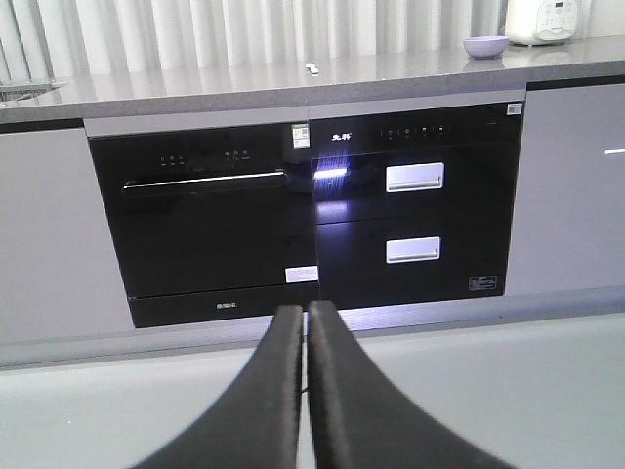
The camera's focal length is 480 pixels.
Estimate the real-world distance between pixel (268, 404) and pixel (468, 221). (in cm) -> 147 centimeters
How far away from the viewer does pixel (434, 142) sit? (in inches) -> 53 inches
